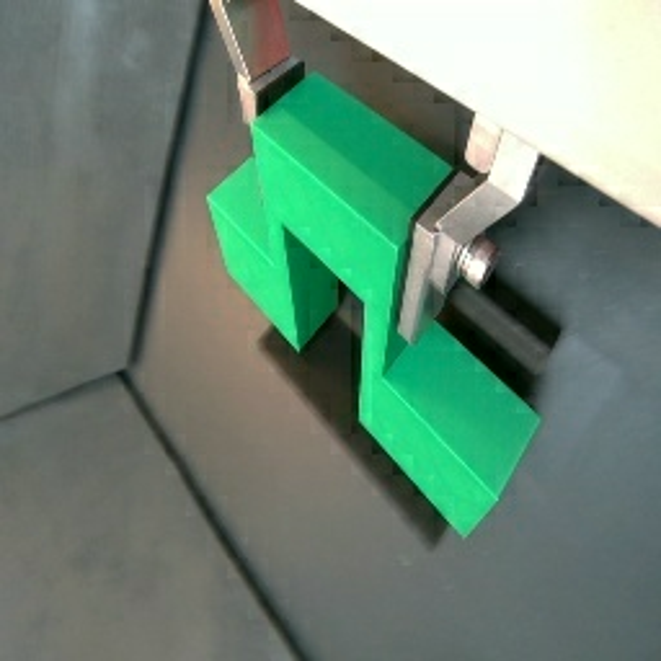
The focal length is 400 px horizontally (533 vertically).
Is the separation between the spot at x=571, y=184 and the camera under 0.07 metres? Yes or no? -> no
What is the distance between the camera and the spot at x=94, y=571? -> Estimated at 31.3 centimetres.
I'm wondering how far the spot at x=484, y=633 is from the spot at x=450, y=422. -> I get 11.7 centimetres.
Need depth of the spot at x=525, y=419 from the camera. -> Looks like 14.5 centimetres.
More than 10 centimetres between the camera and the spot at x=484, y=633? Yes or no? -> yes
